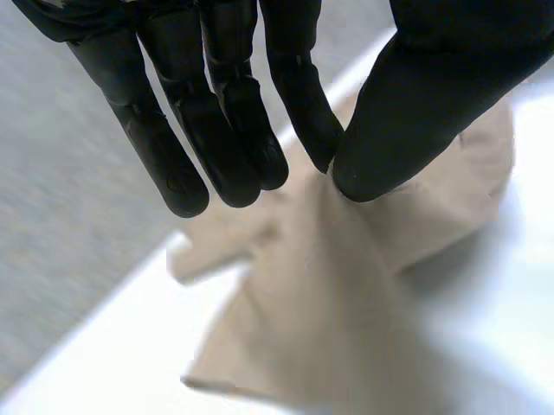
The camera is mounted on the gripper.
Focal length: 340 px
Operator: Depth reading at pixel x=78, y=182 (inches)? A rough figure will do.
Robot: 23
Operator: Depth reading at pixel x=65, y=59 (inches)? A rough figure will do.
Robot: 22
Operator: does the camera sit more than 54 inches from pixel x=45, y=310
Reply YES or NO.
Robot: NO
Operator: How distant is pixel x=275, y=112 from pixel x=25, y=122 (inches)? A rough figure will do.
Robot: 18
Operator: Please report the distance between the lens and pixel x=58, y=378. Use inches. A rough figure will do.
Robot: 19
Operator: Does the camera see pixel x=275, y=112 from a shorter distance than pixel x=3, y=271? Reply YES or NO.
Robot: NO
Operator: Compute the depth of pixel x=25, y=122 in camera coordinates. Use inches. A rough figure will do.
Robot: 21
